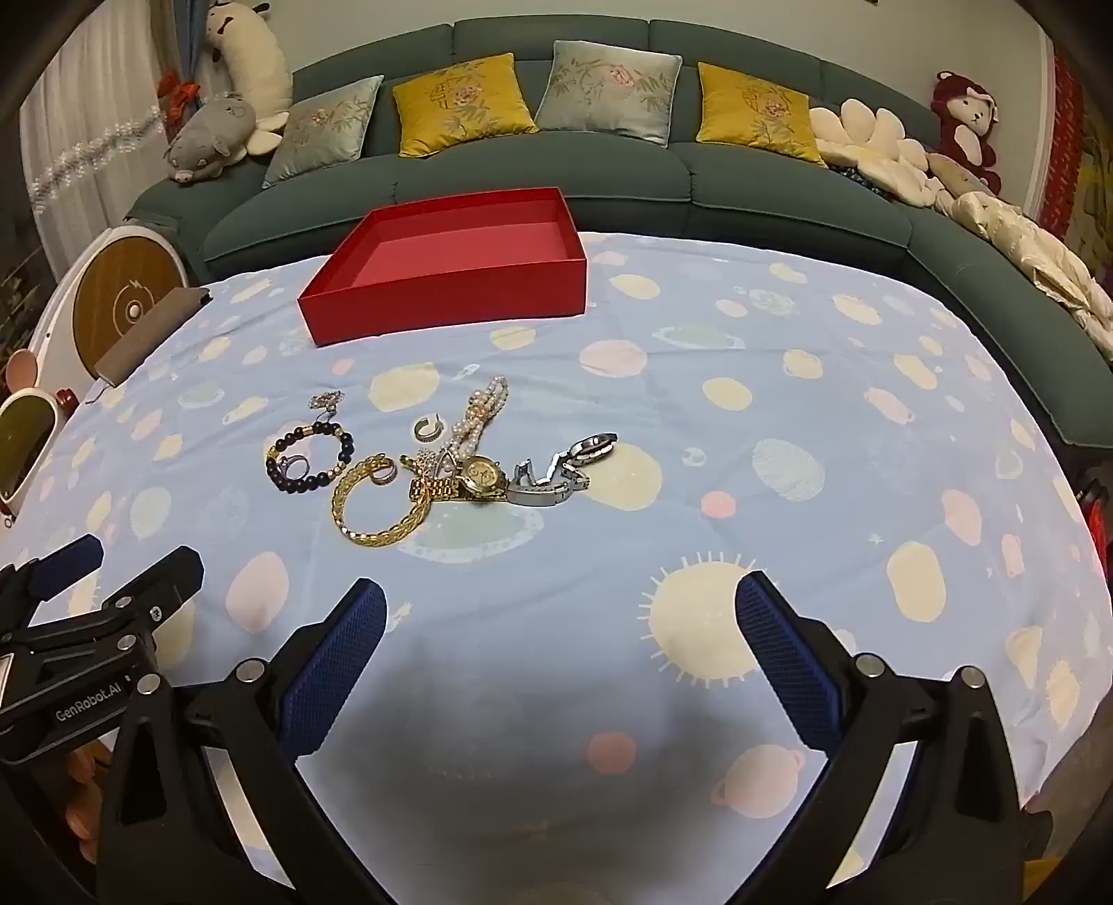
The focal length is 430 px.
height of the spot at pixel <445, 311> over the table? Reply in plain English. It's 1.6 cm up.
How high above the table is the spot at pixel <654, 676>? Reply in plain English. It's 0.0 cm up.
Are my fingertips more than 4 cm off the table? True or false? true
